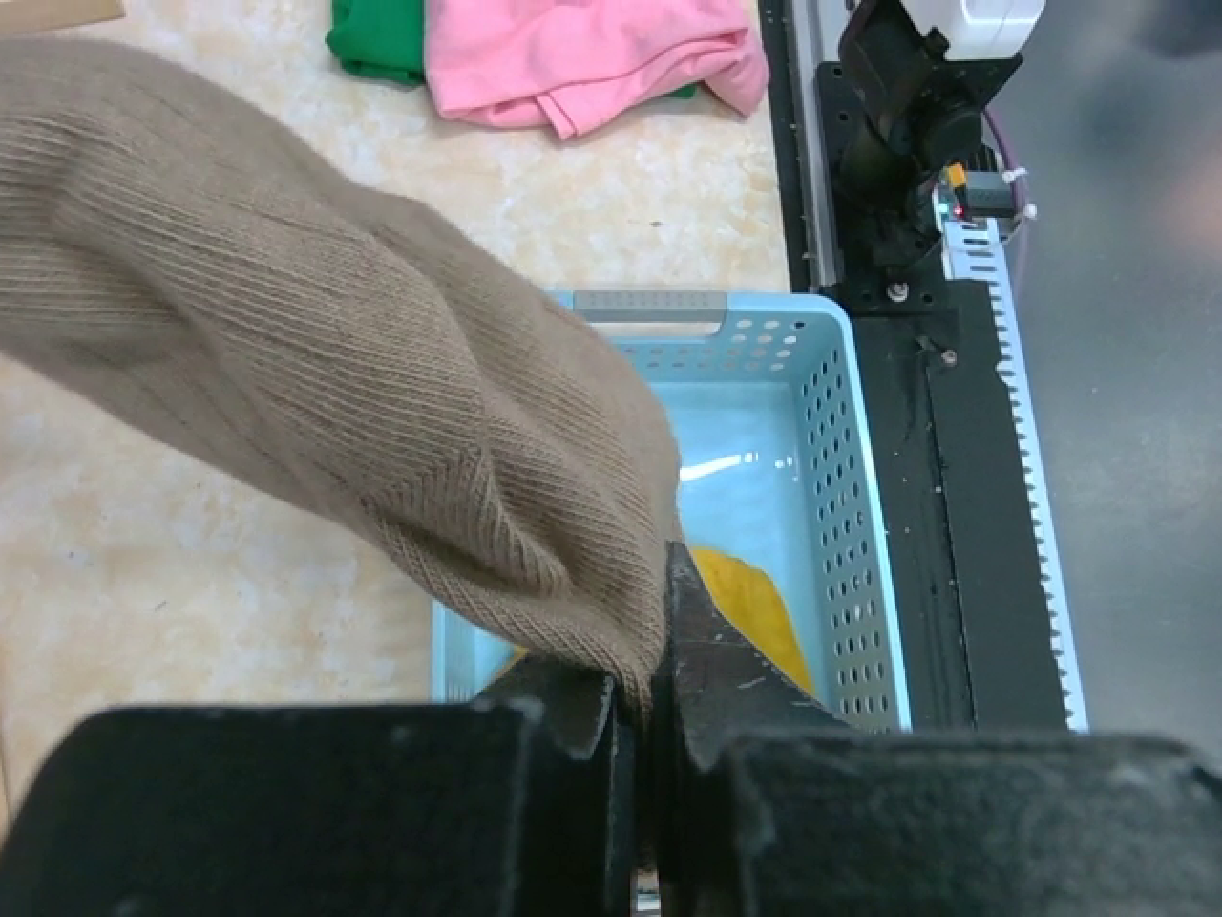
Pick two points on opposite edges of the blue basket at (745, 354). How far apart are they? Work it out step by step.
Physical span ≈ 22.0 cm
Edges: (697, 295), (906, 697)
Span in the image = √((906 − 697)² + (697 − 295)²) = 453 px
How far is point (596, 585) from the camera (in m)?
0.089
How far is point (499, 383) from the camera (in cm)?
8.7
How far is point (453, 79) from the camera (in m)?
0.535
